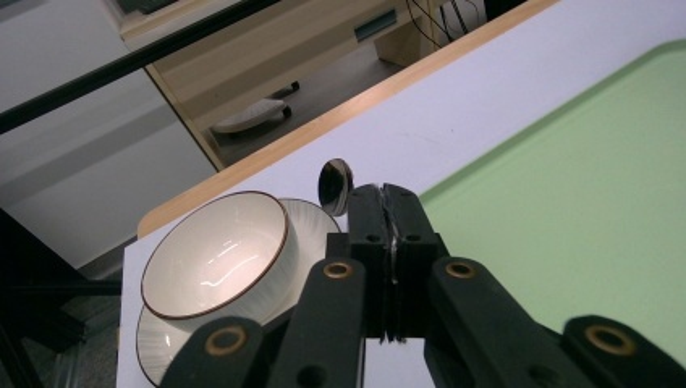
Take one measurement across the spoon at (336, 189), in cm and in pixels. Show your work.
Real span ≈ 3.4 cm
Edges: (336, 159), (336, 215)
Span in the image = 215 - 159 = 56 px
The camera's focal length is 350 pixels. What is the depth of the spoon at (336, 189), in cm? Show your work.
Depth = focal length × real span / span in the image = 350 × 3.4 / 56 = 21.2 cm
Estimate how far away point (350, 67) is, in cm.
205.5
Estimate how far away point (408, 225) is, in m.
0.088
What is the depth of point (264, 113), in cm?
177.3
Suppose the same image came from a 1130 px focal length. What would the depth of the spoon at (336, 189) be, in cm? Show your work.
Depth = focal length × real span / span in the image = 1130 × 3.4 / 56 = 68.6 cm
